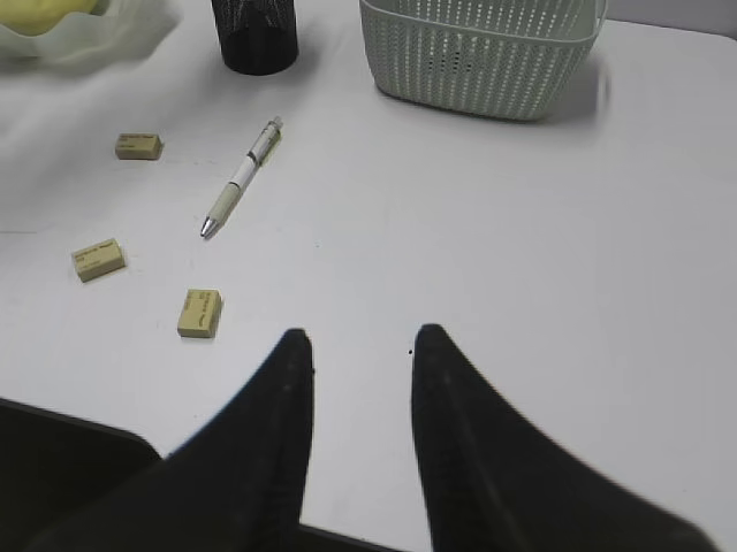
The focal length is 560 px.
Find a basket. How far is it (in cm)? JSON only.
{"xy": [484, 52], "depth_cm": 44.8}
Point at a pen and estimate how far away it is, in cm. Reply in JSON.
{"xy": [241, 176], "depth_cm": 44.8}
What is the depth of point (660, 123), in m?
0.50
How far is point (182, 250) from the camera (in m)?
0.41
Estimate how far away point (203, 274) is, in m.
0.40
